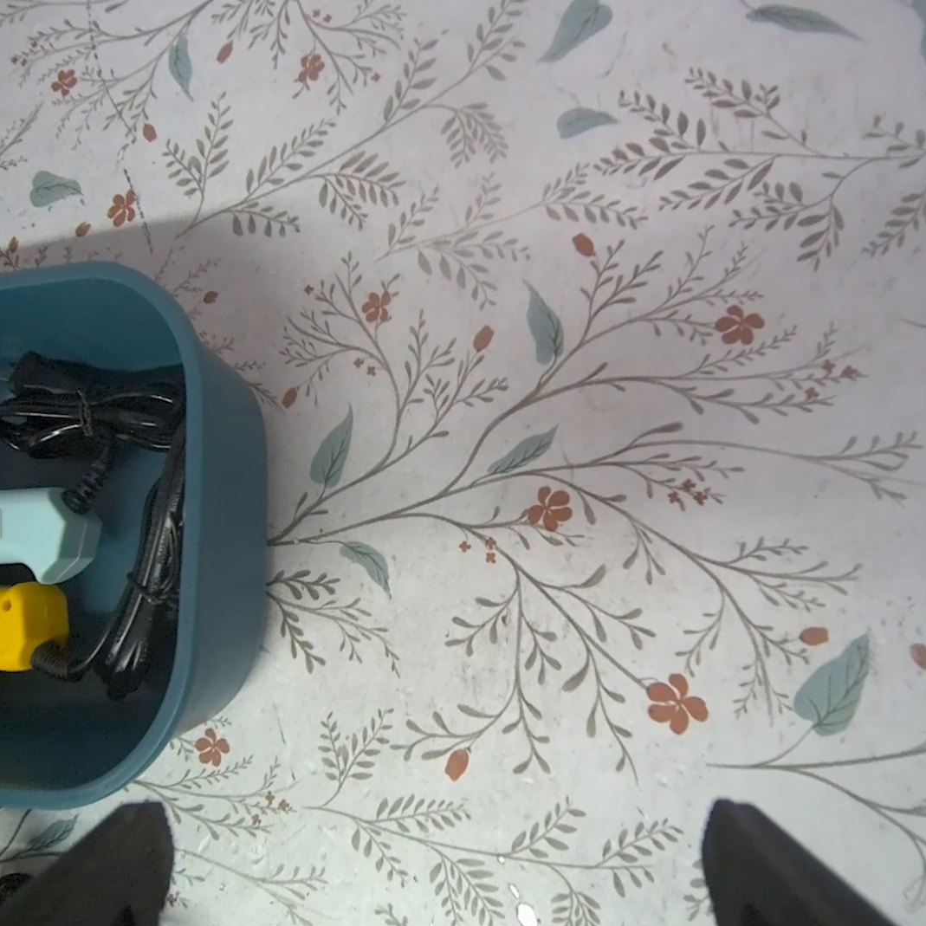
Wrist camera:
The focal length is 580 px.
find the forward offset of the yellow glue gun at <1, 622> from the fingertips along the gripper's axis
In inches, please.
4.9 in

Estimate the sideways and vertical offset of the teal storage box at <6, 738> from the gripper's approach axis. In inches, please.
left: 6.8 in and down: 3.6 in

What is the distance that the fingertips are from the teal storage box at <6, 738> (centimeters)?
22.1 cm

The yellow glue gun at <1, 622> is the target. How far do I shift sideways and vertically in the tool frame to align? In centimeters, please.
left: 17.4 cm and down: 5.3 cm

